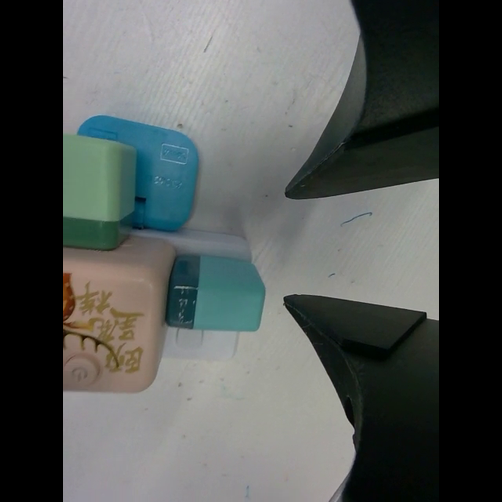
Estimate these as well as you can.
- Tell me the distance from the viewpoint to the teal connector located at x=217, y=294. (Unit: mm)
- The teal connector located at x=217, y=294 appears at a camera distance of 140 mm.
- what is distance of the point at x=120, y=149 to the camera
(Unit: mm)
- Seen from the camera, the point at x=120, y=149 lies at a depth of 125 mm.
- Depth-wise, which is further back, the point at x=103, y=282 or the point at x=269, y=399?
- Of the pair the point at x=103, y=282 and the point at x=269, y=399, the one farther out is the point at x=269, y=399.
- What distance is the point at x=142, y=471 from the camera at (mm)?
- The scene depth at the point at x=142, y=471 is 251 mm.
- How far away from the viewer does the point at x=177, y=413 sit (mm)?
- In camera coordinates, the point at x=177, y=413 has a depth of 240 mm.
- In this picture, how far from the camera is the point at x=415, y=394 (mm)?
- The camera's distance to the point at x=415, y=394 comes out to 58 mm.
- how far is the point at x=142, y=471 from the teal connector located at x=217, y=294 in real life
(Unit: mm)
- As the crow flies, the teal connector located at x=217, y=294 to the point at x=142, y=471 is 213 mm.
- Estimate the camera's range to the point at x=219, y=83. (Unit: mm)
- The camera is separated from the point at x=219, y=83 by 181 mm.
